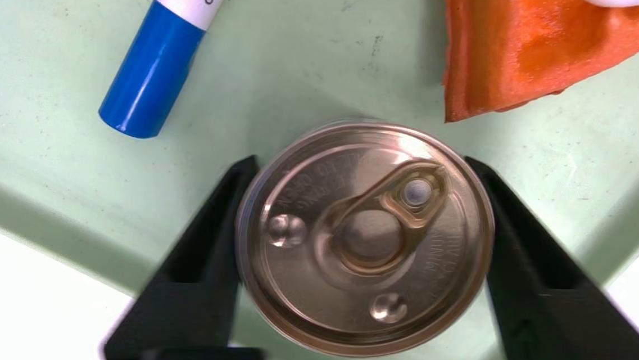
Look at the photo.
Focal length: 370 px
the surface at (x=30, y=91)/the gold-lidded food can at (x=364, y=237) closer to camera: The gold-lidded food can at (x=364, y=237).
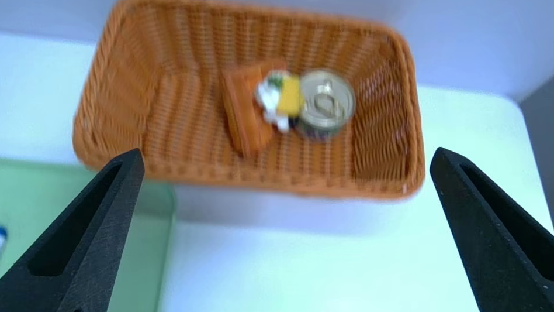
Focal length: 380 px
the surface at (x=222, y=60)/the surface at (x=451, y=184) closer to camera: The surface at (x=451, y=184).
